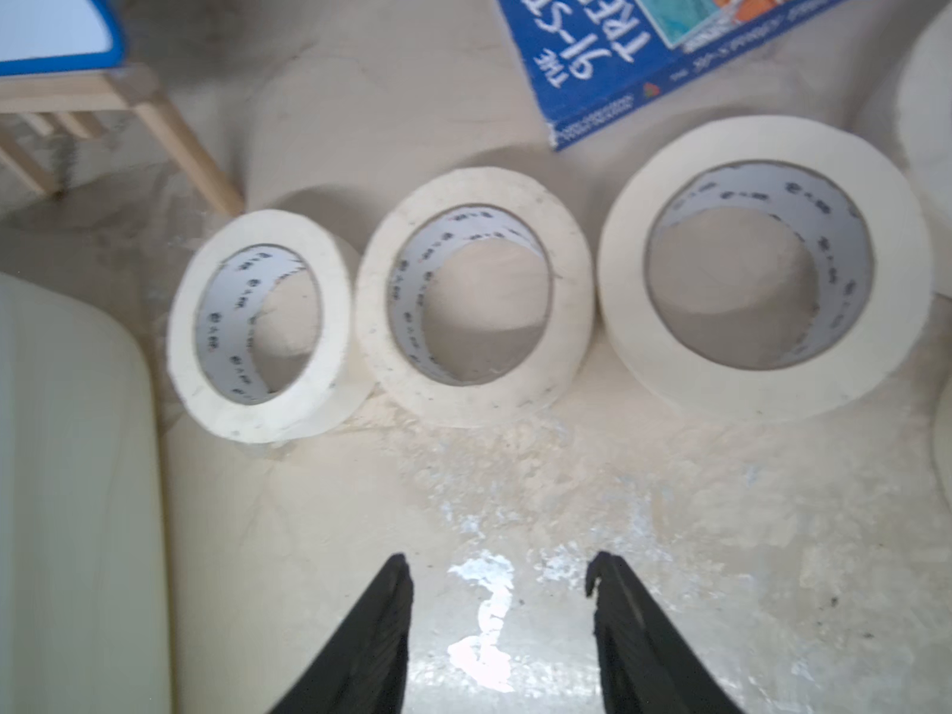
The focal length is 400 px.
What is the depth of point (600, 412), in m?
0.200
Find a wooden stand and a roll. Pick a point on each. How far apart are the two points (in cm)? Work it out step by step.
Wooden stand: pixel (68, 95), depth ≈ 19.1 cm
Roll: pixel (476, 204), depth ≈ 19.0 cm
Offset across the image ≈ 20.2 cm
Depth offset = 19.1 − 19.0 = 0.1 cm
Distance = √(offset across the image² + depth offset²) = √(20.2² + 0.1²) = 20.2 cm
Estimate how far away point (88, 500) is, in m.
0.205
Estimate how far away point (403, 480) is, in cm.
22.1
